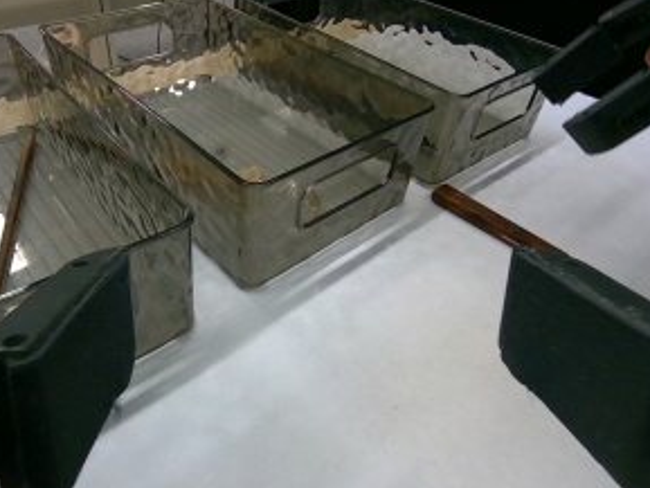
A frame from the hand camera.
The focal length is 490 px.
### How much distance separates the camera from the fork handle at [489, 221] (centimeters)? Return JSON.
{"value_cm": 34.5}

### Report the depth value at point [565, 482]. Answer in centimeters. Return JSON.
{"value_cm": 22.4}

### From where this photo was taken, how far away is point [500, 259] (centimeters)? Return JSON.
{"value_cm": 33.0}

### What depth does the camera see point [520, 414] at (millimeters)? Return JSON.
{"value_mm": 246}

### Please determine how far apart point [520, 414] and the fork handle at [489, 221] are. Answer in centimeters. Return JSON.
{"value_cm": 14.1}

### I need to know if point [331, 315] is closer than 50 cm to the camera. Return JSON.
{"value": true}

